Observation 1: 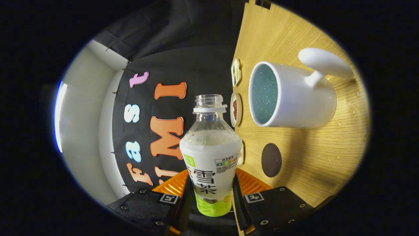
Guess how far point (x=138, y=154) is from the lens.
approximately 31.0 inches
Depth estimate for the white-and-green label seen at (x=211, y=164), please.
approximately 3.2 inches
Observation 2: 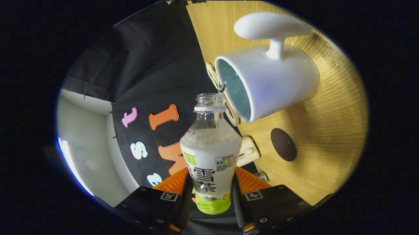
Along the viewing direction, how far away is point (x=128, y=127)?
approximately 36.1 inches
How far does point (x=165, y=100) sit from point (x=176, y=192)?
approximately 36.6 inches
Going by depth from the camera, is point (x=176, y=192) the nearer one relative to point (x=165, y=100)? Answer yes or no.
yes
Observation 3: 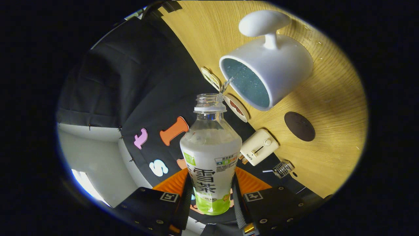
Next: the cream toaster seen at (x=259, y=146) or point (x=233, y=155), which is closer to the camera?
point (x=233, y=155)
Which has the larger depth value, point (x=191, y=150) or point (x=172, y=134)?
point (x=172, y=134)
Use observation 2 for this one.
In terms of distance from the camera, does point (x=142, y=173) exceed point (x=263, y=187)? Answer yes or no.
yes
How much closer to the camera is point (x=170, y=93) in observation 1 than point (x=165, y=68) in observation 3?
6.3 inches
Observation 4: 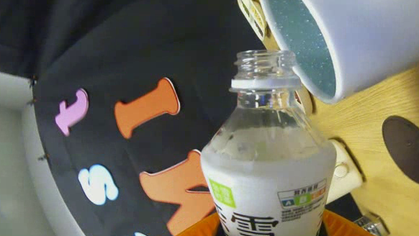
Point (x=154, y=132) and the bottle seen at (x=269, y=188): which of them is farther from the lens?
point (x=154, y=132)
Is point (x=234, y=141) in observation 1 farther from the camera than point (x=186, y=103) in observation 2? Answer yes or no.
no
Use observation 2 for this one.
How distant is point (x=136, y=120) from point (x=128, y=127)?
approximately 6.5 inches
